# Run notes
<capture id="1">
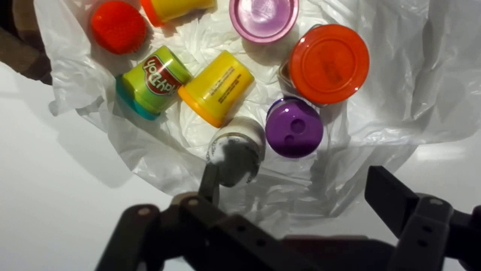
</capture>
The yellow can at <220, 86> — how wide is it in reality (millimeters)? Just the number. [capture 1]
40
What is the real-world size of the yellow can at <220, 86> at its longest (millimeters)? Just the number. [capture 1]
56
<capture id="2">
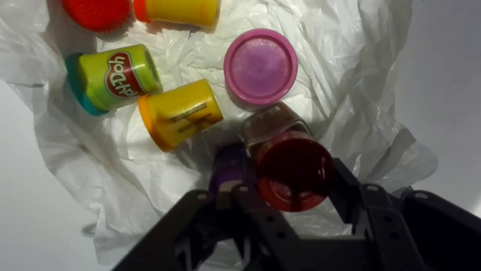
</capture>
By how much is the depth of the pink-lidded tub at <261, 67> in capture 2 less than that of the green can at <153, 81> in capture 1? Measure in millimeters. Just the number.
43
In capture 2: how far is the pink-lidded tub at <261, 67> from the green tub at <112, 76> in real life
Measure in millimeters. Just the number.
111
